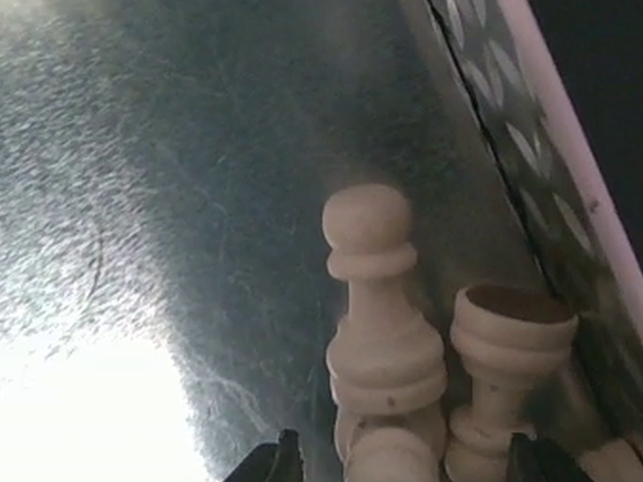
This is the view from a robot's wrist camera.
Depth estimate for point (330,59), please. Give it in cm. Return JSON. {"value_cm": 10.4}
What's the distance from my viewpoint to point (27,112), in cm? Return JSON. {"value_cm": 10.8}
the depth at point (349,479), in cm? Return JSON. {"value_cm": 9.1}
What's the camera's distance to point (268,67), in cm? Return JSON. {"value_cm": 10.5}
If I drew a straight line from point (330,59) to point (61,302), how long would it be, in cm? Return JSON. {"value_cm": 5.3}
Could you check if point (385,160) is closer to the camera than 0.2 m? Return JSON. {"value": true}
